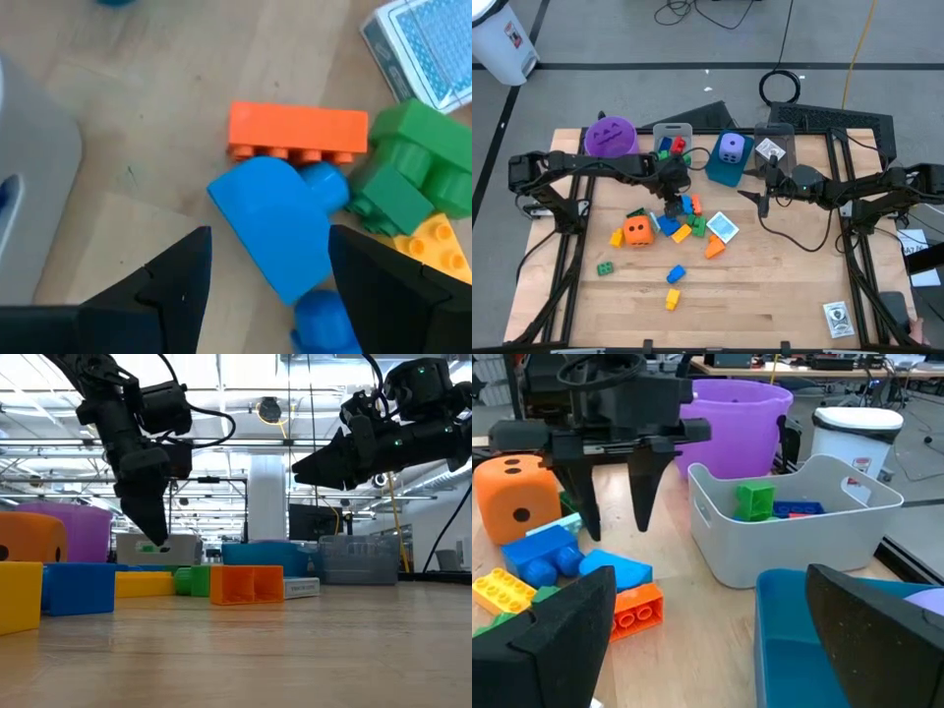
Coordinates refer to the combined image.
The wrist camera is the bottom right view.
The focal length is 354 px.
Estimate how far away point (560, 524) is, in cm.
38.4
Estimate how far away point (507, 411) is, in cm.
289.1
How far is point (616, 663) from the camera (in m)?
0.269
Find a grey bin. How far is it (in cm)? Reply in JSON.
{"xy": [794, 527], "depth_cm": 30.3}
